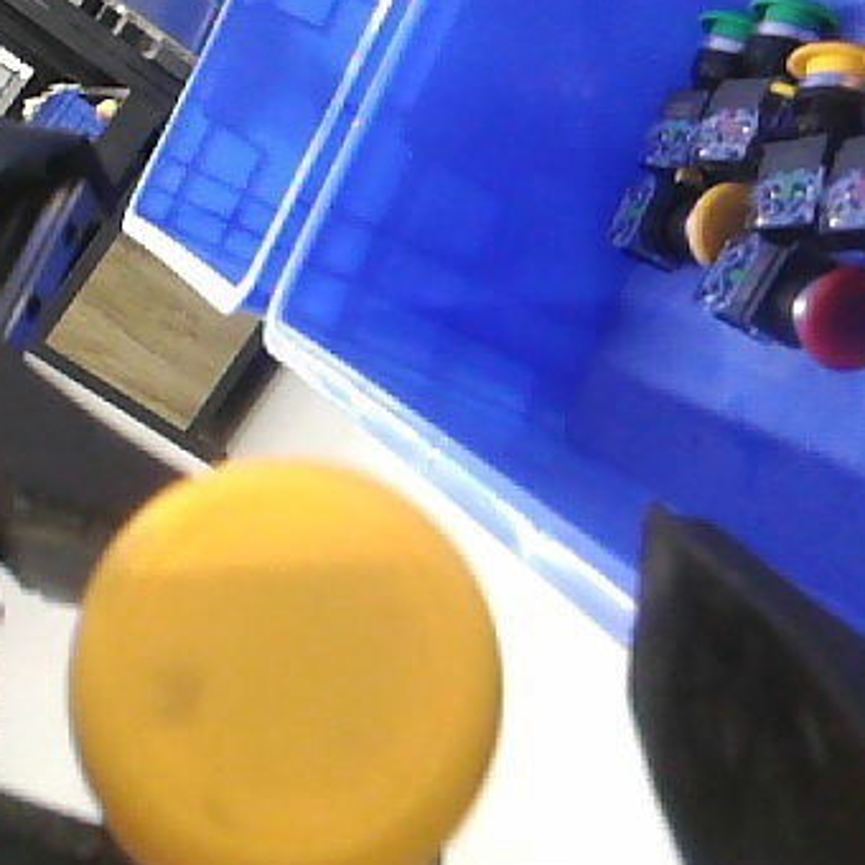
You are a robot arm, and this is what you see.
Let me know the depth of the yellow button at pixel 286,665. around 104 mm
